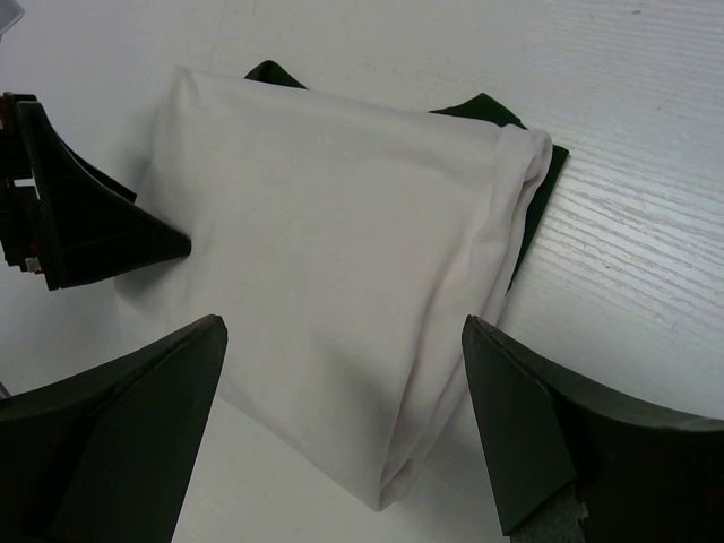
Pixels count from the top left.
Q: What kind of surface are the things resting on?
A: A white wood-grain surface
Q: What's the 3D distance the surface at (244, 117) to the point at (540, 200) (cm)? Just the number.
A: 19.6
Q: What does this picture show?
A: A folded pale cloth lies over a dark green cloth on a white surface, with black gripper parts around it.
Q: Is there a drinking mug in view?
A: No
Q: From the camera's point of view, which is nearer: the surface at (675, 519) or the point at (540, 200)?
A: surface at (675, 519)
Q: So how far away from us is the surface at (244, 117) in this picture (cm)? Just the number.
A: 29.5
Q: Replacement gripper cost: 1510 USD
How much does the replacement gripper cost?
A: 1510 USD
